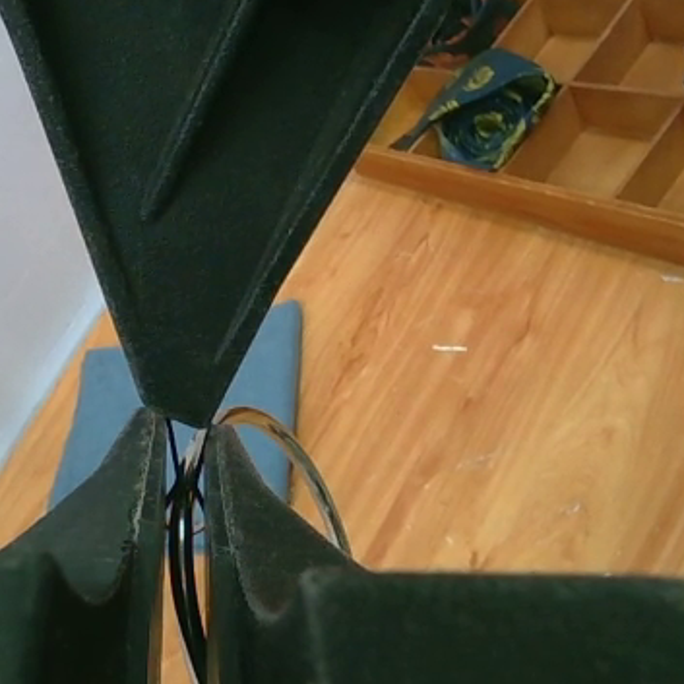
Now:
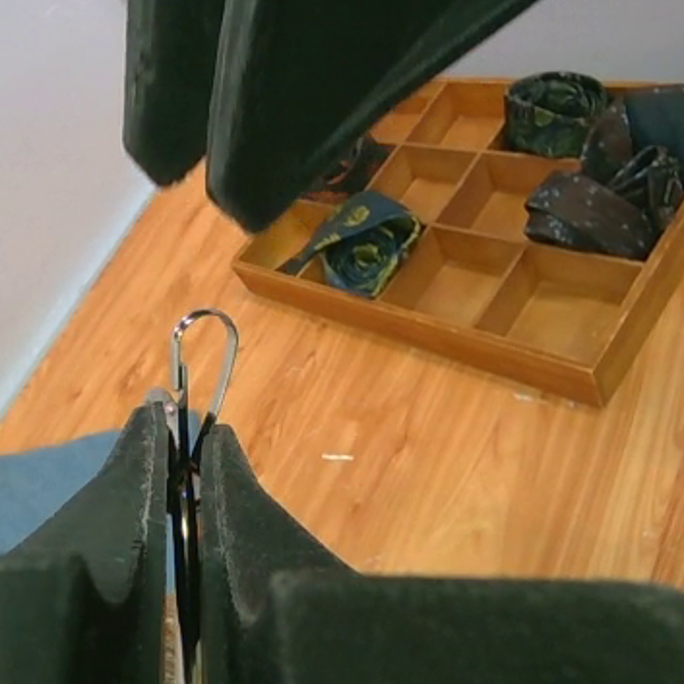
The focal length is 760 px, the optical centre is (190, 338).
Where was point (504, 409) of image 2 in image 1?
[649, 293]
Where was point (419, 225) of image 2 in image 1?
[553, 84]
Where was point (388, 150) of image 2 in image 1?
[519, 1]
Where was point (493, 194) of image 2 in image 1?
[647, 46]
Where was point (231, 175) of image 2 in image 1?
moved
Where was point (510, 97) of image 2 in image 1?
out of view
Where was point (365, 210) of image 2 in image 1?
[488, 70]
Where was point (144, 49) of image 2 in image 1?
moved
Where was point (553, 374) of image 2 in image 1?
out of view
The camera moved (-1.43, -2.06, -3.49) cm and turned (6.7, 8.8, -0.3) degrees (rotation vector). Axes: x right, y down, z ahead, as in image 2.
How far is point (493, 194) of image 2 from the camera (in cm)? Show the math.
In image 1: (647, 46)
Lens distortion: too large to triangulate
Depth ~ 65.7 cm
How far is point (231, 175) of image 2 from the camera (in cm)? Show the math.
In image 1: it moved, so can't triangulate
Depth ~ 10.8 cm
